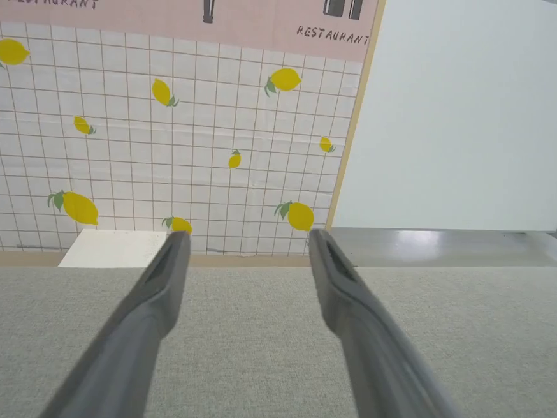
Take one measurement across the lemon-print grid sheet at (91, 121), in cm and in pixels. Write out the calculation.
Real span ≈ 46.4 cm
Edges: (86, 227), (96, 30)
Apparent span = √((96 − 86)² + (227 − 30)²) = 197 px
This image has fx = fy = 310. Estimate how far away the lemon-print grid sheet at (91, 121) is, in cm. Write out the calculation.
Distance = focal length × real span ÷ apparent span = 310 × 46.4 ÷ 197 = 73.0 cm
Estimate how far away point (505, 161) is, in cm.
110.7
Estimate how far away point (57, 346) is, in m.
0.24
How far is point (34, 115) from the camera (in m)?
0.69
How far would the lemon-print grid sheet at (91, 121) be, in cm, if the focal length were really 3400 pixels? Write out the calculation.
Distance = focal length × real span ÷ apparent span = 3400 × 46.4 ÷ 197 = 800.8 cm
